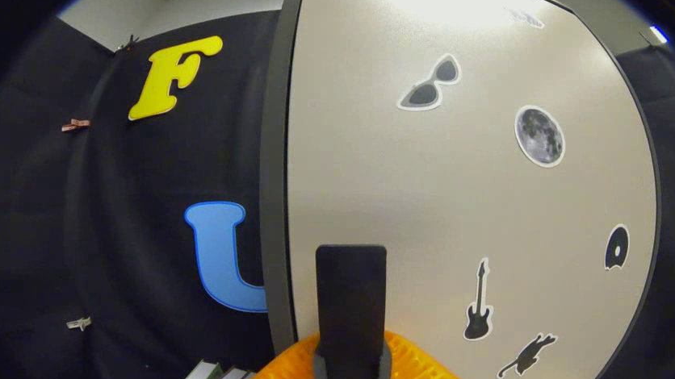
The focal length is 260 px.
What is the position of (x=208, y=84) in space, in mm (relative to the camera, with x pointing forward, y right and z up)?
(624, -358, 346)

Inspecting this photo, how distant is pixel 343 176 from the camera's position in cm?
15.4

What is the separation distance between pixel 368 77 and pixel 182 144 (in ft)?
2.05

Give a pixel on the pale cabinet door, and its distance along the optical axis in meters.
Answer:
[459, 193], 0.150 meters

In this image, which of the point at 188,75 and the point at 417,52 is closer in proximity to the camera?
the point at 417,52

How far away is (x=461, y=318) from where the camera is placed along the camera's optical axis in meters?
0.14

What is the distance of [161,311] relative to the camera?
0.56 metres

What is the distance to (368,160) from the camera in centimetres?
15.4

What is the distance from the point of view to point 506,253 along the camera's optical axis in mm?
145

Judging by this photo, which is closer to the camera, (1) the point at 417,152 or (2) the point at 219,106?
(1) the point at 417,152

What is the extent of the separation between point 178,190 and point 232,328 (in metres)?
0.44

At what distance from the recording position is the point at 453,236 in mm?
148

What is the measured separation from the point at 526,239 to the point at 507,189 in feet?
0.14

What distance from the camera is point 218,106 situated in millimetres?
623

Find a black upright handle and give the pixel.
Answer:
(351, 297)

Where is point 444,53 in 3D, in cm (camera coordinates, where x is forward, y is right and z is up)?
(16.0, 7.5, 11.8)

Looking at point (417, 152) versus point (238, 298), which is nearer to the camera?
point (417, 152)

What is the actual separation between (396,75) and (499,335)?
0.22m

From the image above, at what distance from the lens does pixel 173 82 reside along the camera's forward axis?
0.61m
